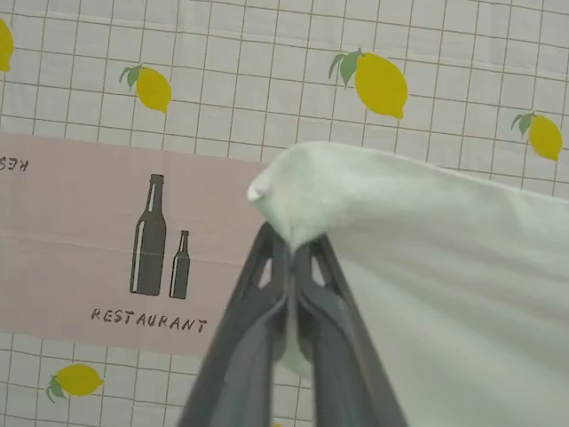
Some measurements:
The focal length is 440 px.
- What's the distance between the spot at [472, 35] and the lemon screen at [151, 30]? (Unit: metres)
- 0.333 meters.
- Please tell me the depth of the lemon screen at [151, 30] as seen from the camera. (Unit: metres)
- 0.438 meters.
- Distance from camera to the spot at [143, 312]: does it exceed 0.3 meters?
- Yes.
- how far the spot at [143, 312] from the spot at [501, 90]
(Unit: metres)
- 0.438 meters.
